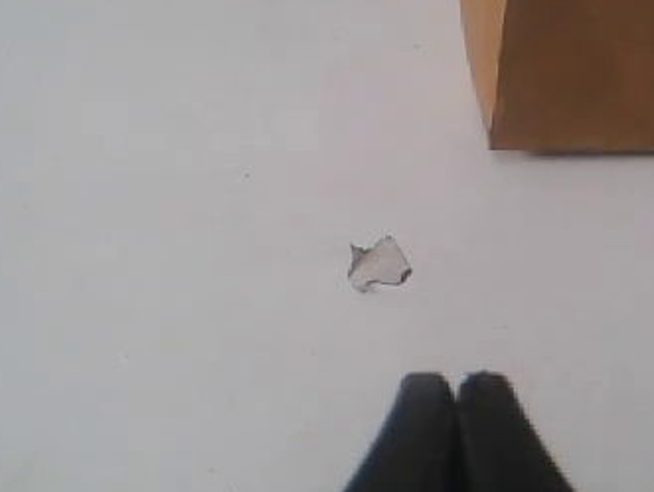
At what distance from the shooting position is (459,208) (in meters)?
0.358

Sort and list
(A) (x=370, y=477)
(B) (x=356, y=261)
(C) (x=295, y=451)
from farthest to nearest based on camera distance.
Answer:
(B) (x=356, y=261), (C) (x=295, y=451), (A) (x=370, y=477)

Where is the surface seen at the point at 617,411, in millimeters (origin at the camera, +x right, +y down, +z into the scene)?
(88, 50, 290)

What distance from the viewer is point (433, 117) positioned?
39.8cm

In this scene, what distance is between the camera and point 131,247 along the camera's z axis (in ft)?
1.165

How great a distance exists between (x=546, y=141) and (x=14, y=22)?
25.9cm

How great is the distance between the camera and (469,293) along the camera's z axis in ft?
1.074

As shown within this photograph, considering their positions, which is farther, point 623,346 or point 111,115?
point 111,115

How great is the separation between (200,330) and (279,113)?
11.8 centimetres

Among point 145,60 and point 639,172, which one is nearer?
point 639,172

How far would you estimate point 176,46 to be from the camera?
0.447 m

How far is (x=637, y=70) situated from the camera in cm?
32.6

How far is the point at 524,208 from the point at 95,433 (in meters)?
0.165

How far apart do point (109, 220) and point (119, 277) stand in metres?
0.030

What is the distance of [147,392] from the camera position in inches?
12.17

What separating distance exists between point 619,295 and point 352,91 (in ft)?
0.499

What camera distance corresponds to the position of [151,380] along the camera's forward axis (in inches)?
12.29

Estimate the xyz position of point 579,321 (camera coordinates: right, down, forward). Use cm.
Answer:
(8.3, 2.5, 31.5)

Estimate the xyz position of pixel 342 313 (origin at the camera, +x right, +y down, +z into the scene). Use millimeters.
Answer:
(5, 22, 325)

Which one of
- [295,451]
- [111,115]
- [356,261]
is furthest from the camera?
[111,115]

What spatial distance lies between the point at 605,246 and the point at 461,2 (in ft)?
0.521

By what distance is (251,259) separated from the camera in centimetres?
34.6

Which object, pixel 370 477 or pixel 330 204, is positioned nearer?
pixel 370 477
